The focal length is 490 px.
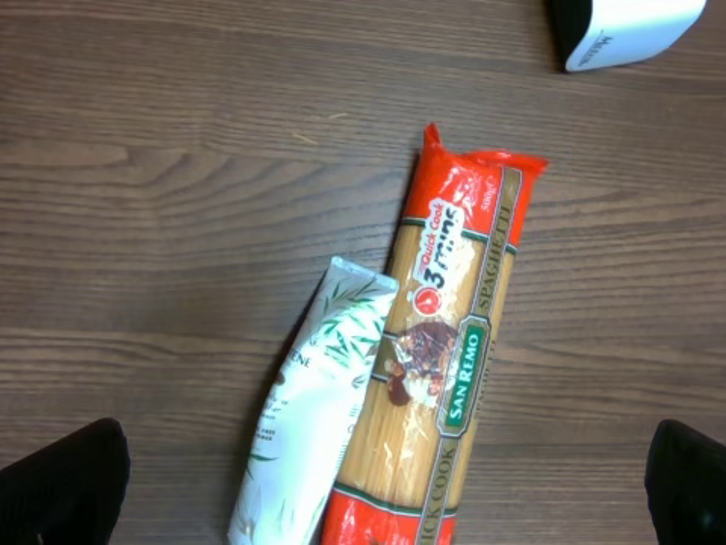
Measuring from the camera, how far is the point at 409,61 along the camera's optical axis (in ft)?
1.173

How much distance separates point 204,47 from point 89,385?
0.777 ft

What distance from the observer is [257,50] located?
34.5 centimetres

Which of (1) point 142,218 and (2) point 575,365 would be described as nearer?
(1) point 142,218

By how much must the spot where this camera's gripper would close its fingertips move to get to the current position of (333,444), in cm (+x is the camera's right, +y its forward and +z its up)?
(-2.0, 20.2, -7.0)

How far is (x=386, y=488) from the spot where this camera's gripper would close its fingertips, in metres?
0.231

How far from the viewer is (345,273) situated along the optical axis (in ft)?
1.114

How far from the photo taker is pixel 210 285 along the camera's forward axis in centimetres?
33.1

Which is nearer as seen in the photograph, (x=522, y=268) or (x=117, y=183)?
(x=117, y=183)

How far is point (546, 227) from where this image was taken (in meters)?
0.363

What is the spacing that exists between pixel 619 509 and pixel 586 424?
0.069 m

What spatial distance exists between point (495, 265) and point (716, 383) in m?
0.219

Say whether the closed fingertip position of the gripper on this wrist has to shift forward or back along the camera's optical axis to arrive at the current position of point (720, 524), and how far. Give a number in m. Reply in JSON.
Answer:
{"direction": "back", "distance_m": 0.029}

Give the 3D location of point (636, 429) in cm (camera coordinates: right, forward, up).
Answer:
(20.8, 36.3, -11.9)

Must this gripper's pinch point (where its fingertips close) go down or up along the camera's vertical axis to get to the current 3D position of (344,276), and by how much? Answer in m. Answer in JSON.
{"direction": "up", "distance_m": 0.031}

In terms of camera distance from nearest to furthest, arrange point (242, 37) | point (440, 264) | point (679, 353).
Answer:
point (440, 264) < point (242, 37) < point (679, 353)

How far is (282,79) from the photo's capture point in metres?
0.345

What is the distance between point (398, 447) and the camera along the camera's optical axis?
1.002ft

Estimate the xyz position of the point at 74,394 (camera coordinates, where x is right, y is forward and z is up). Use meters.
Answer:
(-0.183, 0.317, -0.078)

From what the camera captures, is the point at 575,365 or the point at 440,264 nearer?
the point at 440,264

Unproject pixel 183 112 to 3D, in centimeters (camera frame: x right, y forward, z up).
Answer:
(-12.1, 33.6, 10.8)

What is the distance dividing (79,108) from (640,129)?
40.9 cm

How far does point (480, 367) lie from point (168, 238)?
223 mm

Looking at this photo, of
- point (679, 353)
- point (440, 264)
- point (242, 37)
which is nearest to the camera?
point (440, 264)

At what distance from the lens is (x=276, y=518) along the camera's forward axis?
11.18 inches

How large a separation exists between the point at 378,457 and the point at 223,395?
11.0cm

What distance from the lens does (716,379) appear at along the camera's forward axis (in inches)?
14.70
